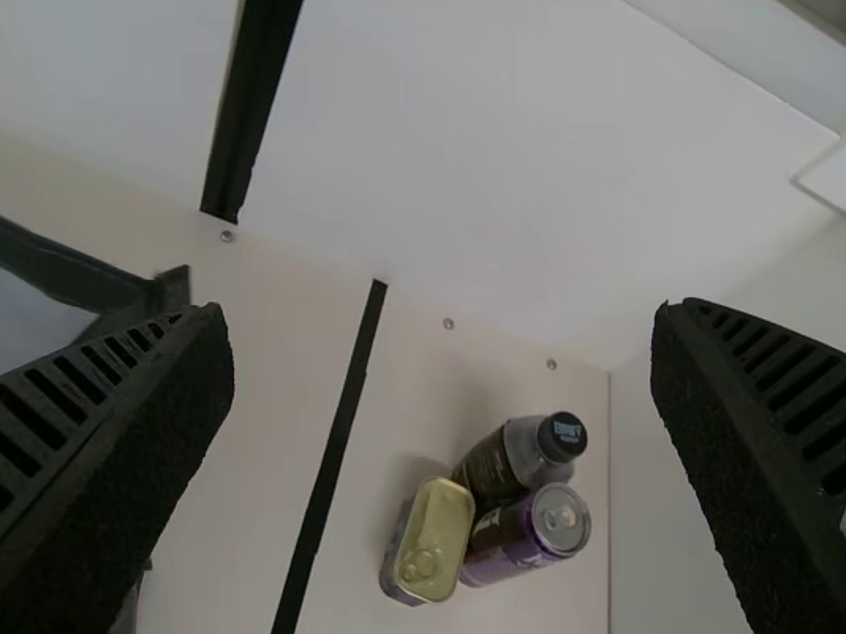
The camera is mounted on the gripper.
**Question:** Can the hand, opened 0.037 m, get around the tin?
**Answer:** No.

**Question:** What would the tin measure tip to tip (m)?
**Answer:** I make the tin about 0.102 m.

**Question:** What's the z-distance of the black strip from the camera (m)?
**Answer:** 0.577 m or so.

